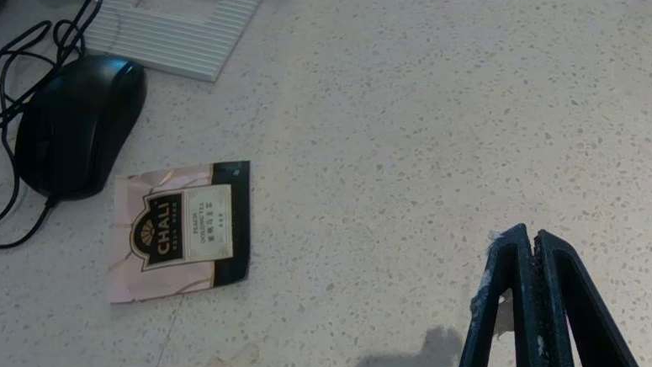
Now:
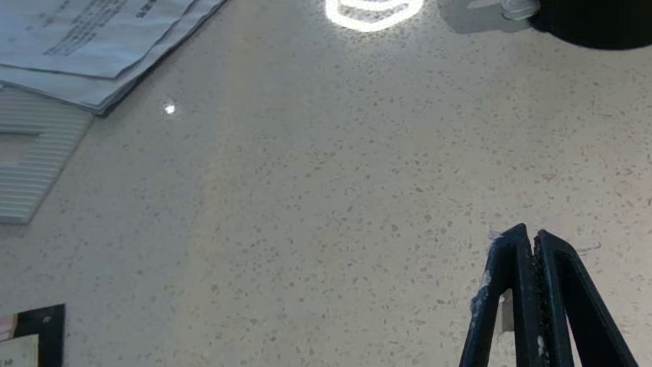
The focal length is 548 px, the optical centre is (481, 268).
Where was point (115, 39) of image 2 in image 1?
out of view
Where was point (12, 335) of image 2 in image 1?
[210, 182]
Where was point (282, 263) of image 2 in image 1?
[441, 154]
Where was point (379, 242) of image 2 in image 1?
[532, 148]
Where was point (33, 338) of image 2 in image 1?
[227, 188]
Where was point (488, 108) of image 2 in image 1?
[650, 27]
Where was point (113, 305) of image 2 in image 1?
[290, 168]
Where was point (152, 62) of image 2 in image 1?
out of view
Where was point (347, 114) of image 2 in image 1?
[509, 15]
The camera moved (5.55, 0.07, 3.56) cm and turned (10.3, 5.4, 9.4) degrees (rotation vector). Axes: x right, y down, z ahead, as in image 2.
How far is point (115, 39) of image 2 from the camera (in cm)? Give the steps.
In image 1: out of view, so can't triangulate
Depth ≈ 46.6 cm
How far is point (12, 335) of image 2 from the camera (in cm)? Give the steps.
In image 1: (210, 182)
Lens distortion: small
Without the rotation = (210, 182) rotated by (-10.3, -5.4, -9.4) degrees = (141, 331)
Shift in x = 141 − 12 = 129 px
Pixels from centre = 141 − 481 = -340 px
Depth = (focal length × move right − pixels from centre × move ahead) / shift = (548 × 5.55 − (-340) × 3.56) / 129 = (3041.4 − (-1210.4)) / 129 = 4251.8 / 129 = 33.0 cm
